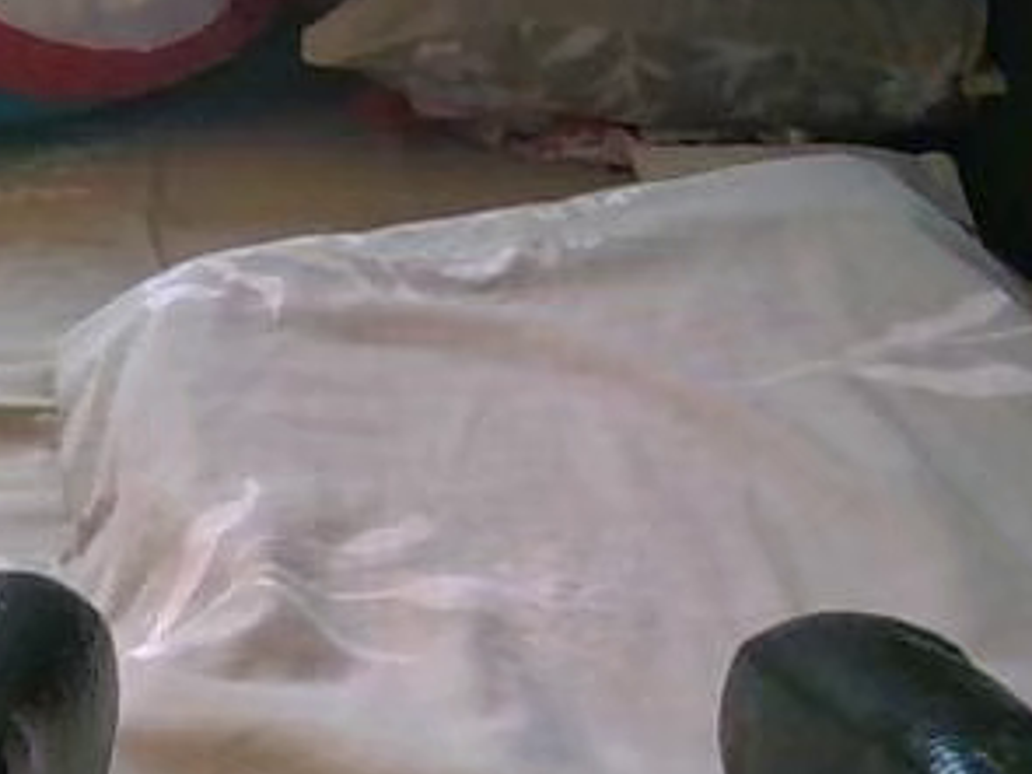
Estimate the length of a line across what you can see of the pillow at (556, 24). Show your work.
Physical size ≈ 40.1 cm
Endpoints: (324, 16), (981, 39)
Apparent size = √((981 − 324)² + (39 − 16)²) = 657 px
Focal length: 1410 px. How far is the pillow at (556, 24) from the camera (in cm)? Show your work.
Depth = focal length × physical size ÷ apparent size = 1410 × 40.1 ÷ 657 = 86.1 cm
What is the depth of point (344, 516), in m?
0.445
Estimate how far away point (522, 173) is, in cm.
86.0
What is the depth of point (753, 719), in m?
0.103
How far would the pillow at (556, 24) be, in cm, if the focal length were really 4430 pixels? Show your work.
Depth = focal length × physical size ÷ apparent size = 4430 × 40.1 ÷ 657 = 270.4 cm
